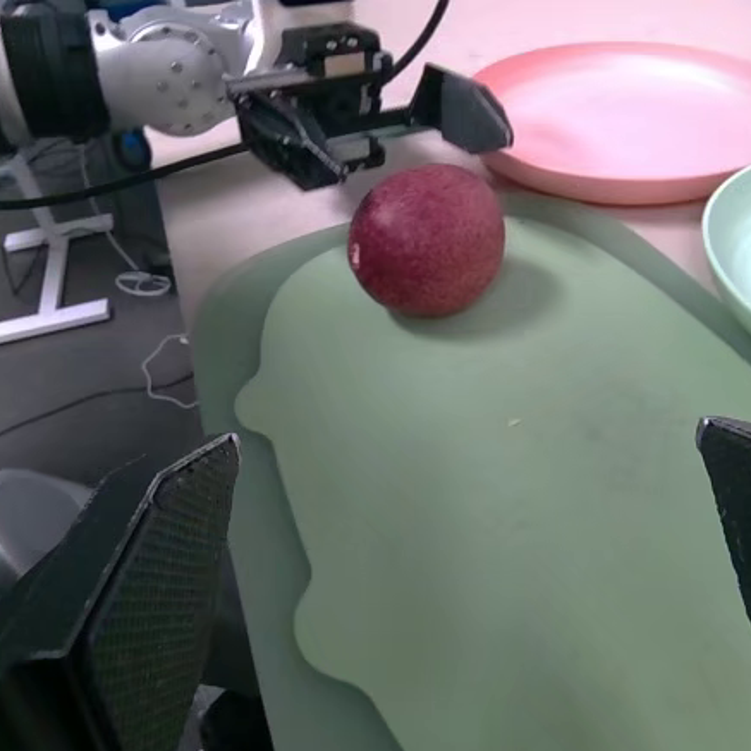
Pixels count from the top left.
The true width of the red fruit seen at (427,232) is sixty-one millimetres.
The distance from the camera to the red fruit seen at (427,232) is two hundred fifty-one millimetres.
